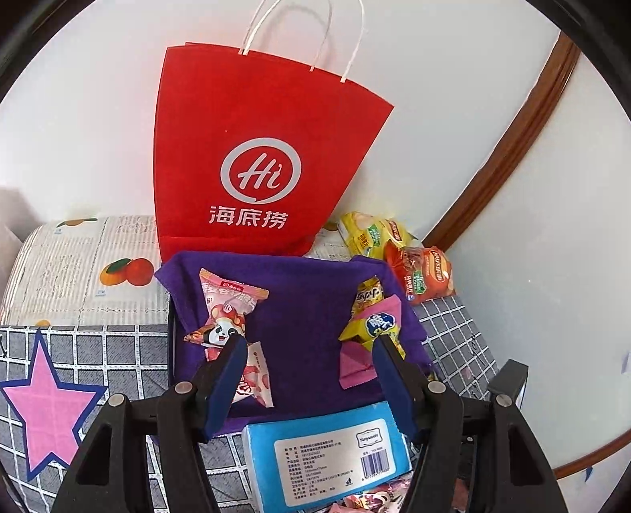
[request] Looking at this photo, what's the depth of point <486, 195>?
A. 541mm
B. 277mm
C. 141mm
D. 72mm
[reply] A
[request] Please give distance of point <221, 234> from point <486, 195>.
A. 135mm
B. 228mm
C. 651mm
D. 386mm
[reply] C
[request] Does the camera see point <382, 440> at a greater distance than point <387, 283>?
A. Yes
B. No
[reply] B
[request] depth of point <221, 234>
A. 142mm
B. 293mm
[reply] B
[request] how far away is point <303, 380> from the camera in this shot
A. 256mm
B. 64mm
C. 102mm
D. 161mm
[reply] A
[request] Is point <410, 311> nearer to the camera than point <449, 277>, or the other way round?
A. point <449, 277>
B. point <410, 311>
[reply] B
